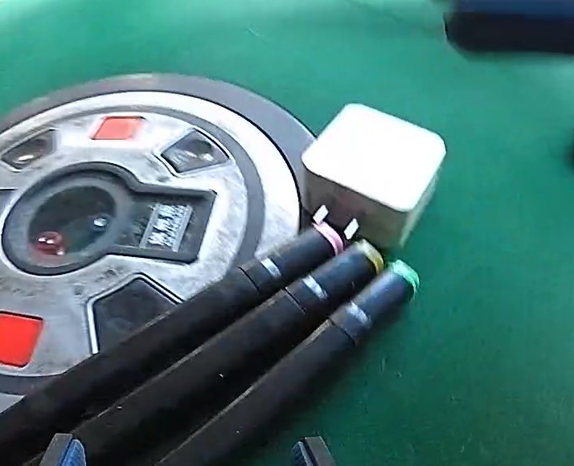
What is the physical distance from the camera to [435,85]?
0.908 ft

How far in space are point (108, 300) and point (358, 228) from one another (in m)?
0.097

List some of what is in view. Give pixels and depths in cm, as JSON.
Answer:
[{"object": "round control panel", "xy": [62, 256], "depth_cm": 18.4}, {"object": "yellow-capped marker", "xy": [231, 341], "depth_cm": 14.9}, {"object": "white charger block", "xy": [375, 172], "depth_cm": 18.5}, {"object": "pink-capped marker", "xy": [142, 346], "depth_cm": 14.7}, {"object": "green-capped marker", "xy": [255, 401], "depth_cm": 13.8}]

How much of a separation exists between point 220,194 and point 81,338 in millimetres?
83

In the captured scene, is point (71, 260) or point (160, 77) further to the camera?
point (160, 77)

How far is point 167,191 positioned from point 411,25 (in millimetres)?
236

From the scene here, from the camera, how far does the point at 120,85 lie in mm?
273

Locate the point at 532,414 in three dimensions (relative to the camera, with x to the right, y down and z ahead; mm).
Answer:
(87, 56, 147)

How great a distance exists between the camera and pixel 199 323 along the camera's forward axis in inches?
6.08

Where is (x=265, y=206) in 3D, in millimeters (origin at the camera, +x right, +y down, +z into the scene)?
(-9, -11, 204)

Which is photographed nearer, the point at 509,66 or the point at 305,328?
the point at 305,328

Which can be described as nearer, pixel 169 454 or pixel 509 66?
pixel 169 454

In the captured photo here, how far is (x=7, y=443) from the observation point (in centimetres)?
12.4

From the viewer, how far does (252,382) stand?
14.9 centimetres

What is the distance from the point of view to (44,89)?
0.916 feet

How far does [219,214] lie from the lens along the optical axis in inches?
7.88

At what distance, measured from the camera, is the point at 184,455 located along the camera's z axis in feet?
0.415

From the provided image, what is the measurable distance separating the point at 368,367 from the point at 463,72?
0.711ft
